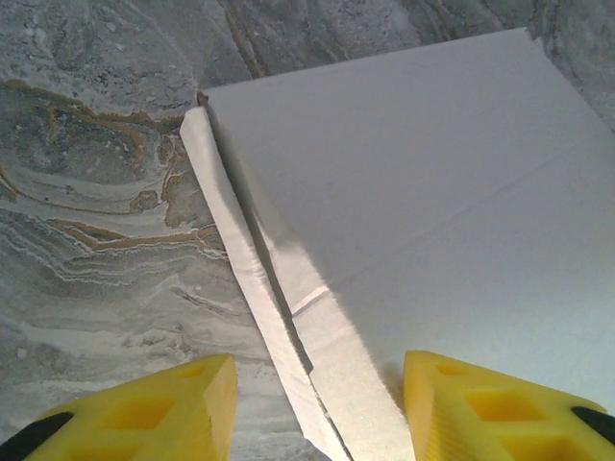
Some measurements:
Q: How far sideways must you move the gripper to be aligned with the paper box @ (432, 173)?
[A] left 1.7 inches
[B] right 1.7 inches
A: [B] right 1.7 inches
Q: Advance the TCP 1.5 inches along its approach direction: would it remain short of the paper box @ (432, 173)?
[A] Yes
[B] No
A: [A] Yes
